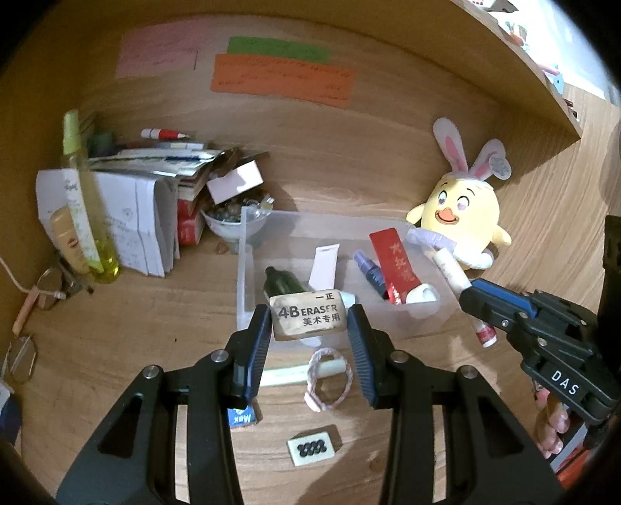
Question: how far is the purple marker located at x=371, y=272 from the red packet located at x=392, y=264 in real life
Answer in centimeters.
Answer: 3.6 centimeters

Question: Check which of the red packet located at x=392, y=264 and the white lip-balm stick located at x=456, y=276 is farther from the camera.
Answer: the red packet

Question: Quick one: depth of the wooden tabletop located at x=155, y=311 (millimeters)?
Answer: 226 millimeters

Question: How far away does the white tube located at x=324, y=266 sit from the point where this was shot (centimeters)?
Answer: 30.1 centimeters

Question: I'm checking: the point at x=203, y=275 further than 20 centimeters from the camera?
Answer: yes

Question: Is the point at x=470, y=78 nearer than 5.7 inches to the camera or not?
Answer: no

